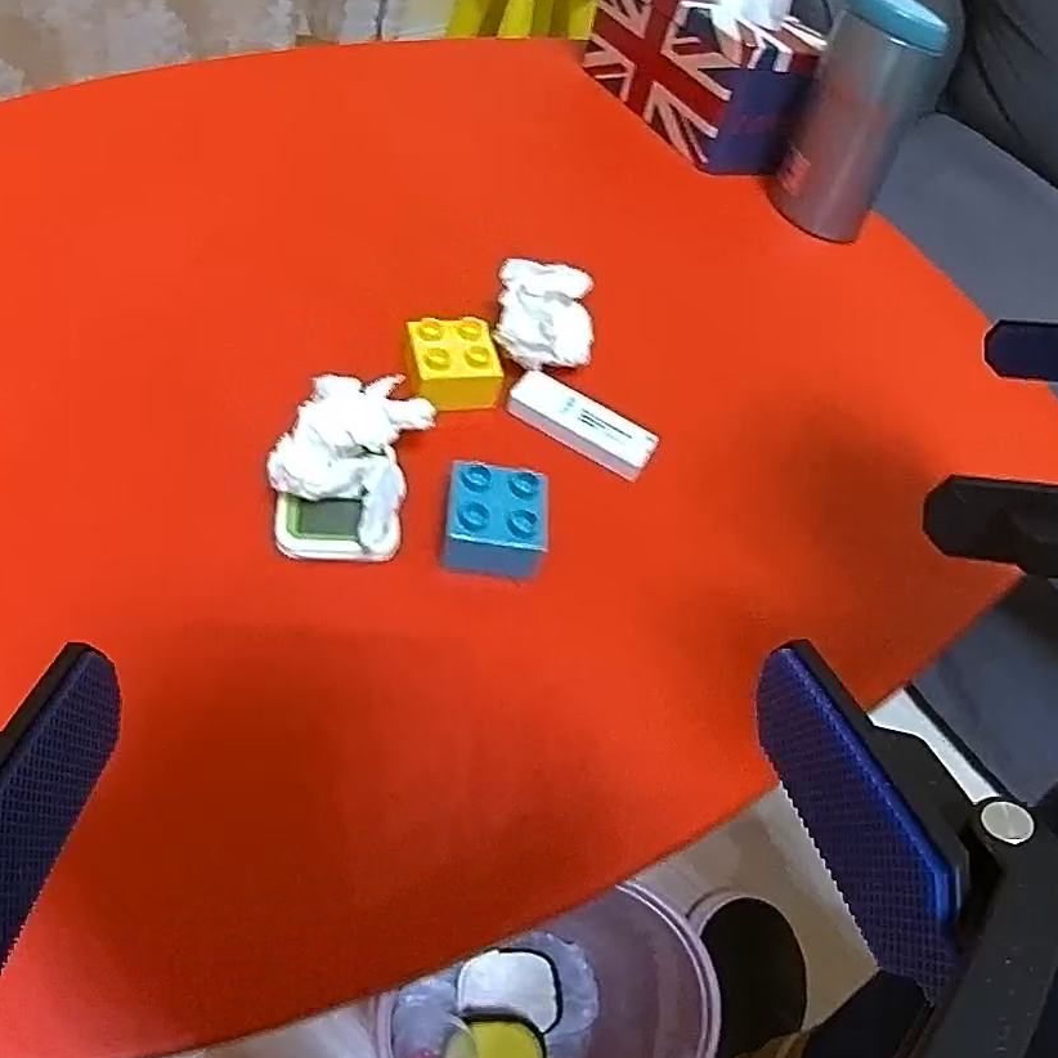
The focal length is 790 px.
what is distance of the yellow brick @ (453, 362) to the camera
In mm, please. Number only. 295
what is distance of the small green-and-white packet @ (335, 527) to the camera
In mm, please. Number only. 253
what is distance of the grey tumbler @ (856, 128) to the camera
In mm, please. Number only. 386
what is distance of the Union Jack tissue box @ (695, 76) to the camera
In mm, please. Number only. 444
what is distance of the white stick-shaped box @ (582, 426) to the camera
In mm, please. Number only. 296
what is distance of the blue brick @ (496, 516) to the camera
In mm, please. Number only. 251
